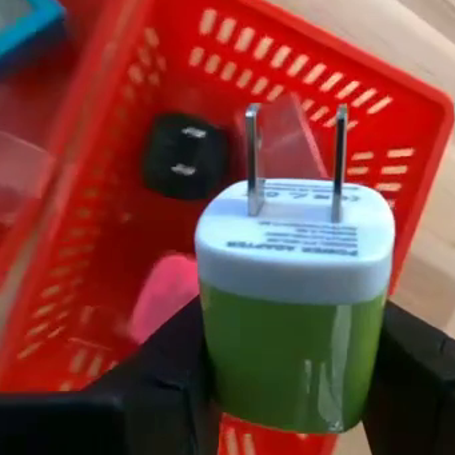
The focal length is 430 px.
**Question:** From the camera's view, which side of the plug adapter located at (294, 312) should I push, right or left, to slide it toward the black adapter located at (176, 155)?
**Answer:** right

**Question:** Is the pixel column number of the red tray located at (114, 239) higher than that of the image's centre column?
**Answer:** no

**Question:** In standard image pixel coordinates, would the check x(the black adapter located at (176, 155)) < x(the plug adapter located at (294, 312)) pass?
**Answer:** yes

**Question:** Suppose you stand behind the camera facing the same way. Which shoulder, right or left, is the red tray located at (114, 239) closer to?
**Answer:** left

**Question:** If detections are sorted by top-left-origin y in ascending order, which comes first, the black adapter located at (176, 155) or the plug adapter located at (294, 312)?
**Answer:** the black adapter

